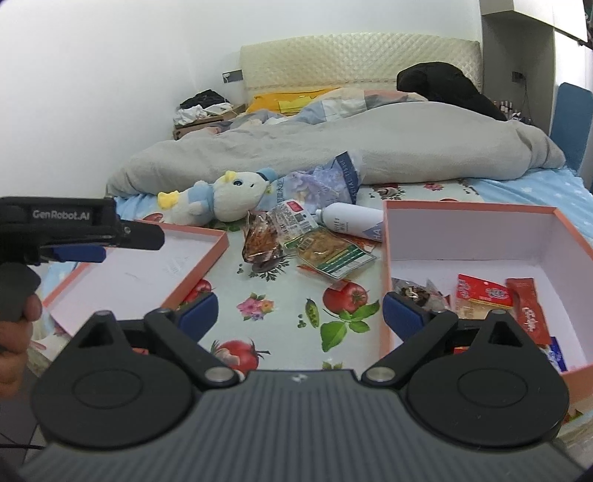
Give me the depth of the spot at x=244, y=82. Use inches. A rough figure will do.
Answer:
75 in
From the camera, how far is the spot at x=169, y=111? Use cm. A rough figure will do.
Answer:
173 cm
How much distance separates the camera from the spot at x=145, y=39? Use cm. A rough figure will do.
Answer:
130 cm
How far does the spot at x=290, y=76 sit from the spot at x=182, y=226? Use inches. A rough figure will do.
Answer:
66 in
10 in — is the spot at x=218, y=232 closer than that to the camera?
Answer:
no
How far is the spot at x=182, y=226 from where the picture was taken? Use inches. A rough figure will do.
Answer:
23 in
